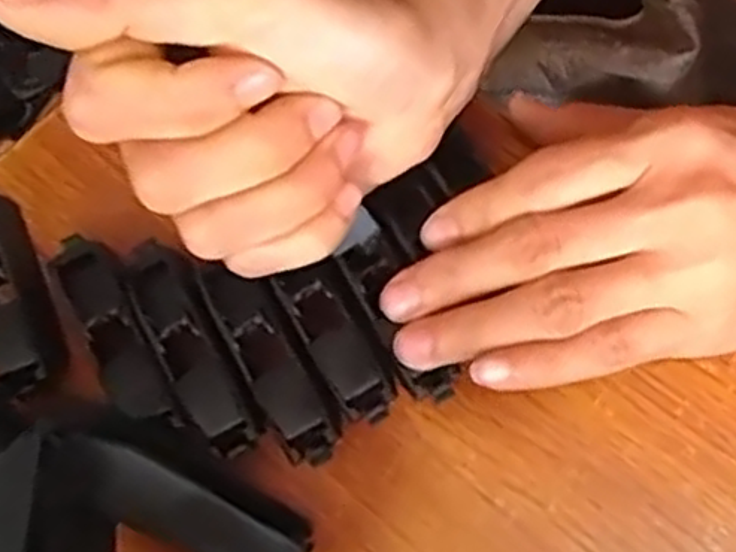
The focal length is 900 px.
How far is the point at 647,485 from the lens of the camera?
0.804 feet

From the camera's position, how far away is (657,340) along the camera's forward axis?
235 mm

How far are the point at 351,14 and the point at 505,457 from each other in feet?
0.424

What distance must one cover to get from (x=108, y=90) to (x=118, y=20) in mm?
16

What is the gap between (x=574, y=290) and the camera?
232mm

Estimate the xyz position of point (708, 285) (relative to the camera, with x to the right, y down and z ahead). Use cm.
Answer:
(9.1, 0.3, 22.9)

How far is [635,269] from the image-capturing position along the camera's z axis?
0.232 metres

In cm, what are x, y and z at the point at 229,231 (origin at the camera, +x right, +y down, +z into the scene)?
(-3.2, -1.1, 23.1)

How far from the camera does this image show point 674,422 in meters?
0.250

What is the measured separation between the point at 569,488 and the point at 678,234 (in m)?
0.079

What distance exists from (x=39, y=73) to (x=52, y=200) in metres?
0.050

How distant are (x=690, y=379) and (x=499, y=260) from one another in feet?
0.229

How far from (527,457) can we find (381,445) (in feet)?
0.139

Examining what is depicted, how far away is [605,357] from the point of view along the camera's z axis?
0.772ft

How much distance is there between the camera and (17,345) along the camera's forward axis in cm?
28.1

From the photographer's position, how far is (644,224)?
0.229 meters

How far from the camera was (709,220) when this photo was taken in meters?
0.224

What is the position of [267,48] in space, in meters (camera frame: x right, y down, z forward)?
(-0.022, -0.054, 0.218)
